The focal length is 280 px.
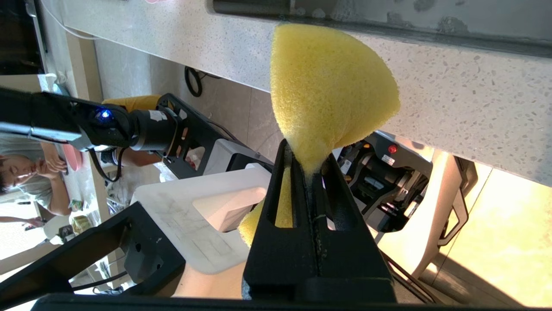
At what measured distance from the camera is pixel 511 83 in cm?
24.1

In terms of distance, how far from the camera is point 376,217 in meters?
1.145

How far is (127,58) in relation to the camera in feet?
8.695

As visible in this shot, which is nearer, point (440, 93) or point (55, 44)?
point (440, 93)

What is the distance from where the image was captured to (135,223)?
0.892ft

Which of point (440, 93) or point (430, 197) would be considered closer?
point (440, 93)

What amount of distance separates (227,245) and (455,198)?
86.3 cm

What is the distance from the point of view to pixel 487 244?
1029 mm

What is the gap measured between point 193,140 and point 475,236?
3.595 feet

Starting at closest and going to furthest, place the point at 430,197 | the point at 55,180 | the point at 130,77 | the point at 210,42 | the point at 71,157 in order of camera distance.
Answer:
the point at 210,42 < the point at 430,197 < the point at 71,157 < the point at 55,180 < the point at 130,77

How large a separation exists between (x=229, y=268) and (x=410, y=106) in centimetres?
24.9

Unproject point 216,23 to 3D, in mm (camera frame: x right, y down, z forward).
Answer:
(-100, -217, 463)

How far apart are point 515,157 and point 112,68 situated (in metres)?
3.444

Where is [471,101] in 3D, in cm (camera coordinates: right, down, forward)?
(18.5, -5.0, 26.2)

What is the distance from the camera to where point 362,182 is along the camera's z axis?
1.036 meters

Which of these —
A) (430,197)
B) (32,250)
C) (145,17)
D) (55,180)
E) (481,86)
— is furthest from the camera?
(32,250)

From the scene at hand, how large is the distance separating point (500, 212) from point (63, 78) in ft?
5.775

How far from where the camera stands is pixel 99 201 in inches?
50.92

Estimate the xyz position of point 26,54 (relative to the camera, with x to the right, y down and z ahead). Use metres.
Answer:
(-1.017, -0.404, 1.131)

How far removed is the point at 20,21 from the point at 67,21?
0.339 metres

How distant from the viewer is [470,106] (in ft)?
0.865

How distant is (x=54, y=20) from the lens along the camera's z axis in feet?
3.344

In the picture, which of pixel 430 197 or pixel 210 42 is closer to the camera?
pixel 210 42
